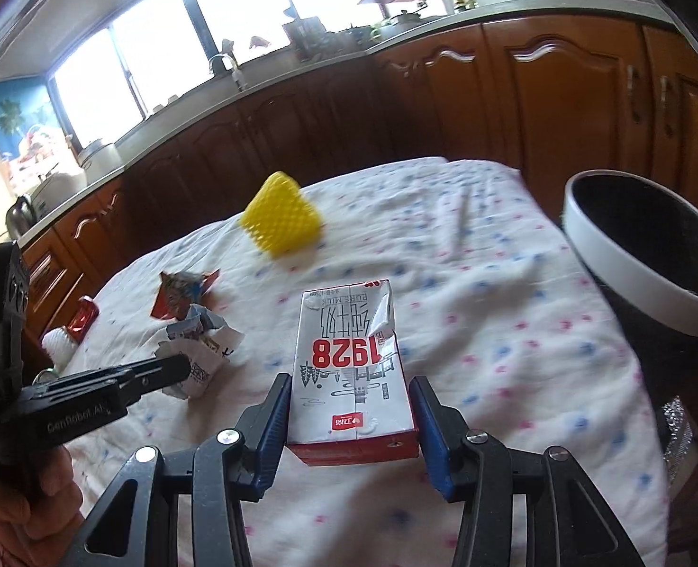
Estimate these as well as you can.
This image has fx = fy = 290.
Looking through the camera, the spot at pixel (308, 235) is about 0.31 m away.
Between the spot at pixel (219, 78) and the spot at pixel (336, 82), the one closer to the camera is the spot at pixel (336, 82).
Taking the spot at pixel (386, 339) as the reference, the spot at pixel (181, 207) is farther away by 1.28 m.
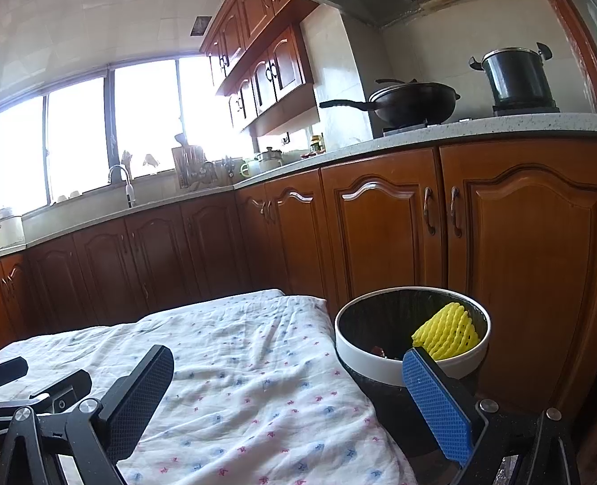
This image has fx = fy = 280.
Looking through the camera, the spot at pixel (456, 340) is about 0.25 m away.
Between the spot at pixel (421, 192) and the spot at pixel (241, 45), the one closer to the camera is the spot at pixel (421, 192).
Taking the spot at pixel (181, 436) as the reference, the spot at pixel (475, 319) is farther away by 0.11 m.
